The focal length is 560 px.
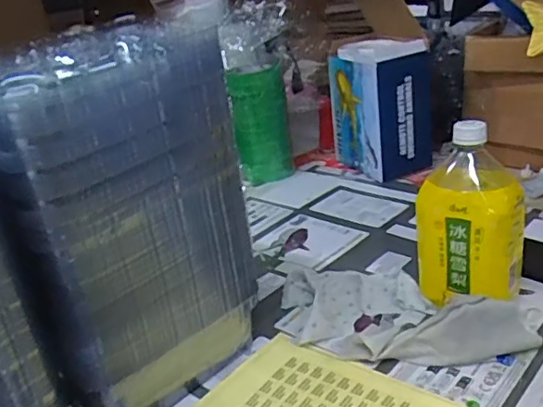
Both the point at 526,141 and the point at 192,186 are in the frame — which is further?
the point at 526,141

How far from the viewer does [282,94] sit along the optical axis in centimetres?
98.4

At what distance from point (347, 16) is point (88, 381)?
3.488 feet

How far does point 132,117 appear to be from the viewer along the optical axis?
42.4cm

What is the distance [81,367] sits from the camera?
45.6 centimetres

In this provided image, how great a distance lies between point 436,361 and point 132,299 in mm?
289

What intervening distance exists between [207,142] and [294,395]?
243mm

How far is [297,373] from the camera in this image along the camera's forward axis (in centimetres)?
54.3

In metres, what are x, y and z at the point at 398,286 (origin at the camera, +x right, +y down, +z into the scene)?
(0.145, 0.094, 0.639)

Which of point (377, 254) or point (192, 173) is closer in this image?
point (192, 173)

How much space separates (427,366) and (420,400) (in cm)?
4.8

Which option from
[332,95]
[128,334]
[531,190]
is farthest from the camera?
[332,95]

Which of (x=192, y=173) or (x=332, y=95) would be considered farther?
(x=332, y=95)

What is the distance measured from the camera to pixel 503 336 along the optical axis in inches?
21.23

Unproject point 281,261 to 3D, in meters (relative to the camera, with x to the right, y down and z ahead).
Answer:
(0.013, 0.079, 0.765)

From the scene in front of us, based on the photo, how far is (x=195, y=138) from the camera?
0.471 m

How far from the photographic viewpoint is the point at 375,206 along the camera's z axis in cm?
89.1

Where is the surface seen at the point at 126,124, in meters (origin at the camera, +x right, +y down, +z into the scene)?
(-0.109, -0.059, 0.421)

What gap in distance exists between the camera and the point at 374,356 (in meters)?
0.541

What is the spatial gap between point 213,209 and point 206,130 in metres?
0.074

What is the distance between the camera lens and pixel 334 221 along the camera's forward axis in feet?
2.785

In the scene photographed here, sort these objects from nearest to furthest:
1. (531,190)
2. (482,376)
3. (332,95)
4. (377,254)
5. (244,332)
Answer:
(482,376), (244,332), (377,254), (531,190), (332,95)

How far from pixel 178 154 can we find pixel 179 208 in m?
0.047
